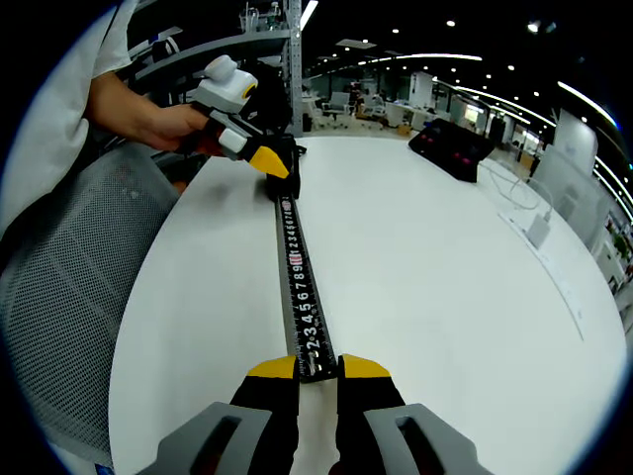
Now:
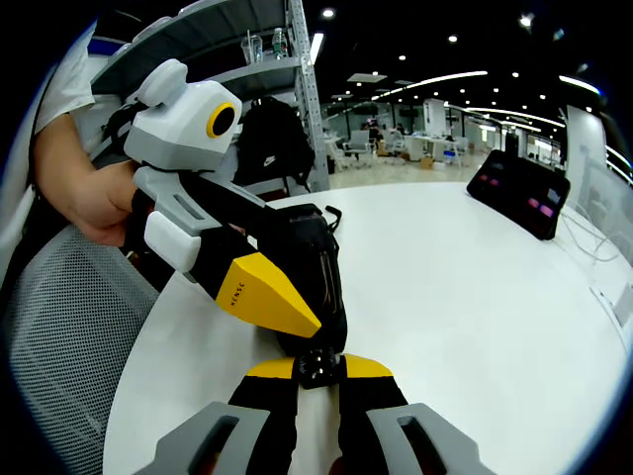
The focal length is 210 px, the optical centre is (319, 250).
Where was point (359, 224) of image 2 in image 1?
[318, 157]
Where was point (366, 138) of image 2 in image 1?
[346, 100]
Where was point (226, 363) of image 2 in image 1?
[234, 214]
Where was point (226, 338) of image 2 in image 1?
[234, 205]
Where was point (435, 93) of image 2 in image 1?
[425, 67]
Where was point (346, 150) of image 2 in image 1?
[325, 110]
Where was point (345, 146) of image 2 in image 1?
[324, 106]
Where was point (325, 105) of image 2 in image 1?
[309, 65]
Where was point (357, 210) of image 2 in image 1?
[319, 150]
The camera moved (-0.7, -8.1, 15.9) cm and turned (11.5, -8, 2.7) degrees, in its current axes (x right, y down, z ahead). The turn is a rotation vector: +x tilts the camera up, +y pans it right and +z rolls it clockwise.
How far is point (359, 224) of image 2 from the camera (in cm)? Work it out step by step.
In image 1: (318, 157)
Lens distortion: too large to triangulate
Depth by eye ~ 32.6 cm
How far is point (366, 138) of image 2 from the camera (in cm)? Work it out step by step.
In image 1: (346, 100)
Lens distortion: too large to triangulate
Depth by eye ~ 437.5 cm
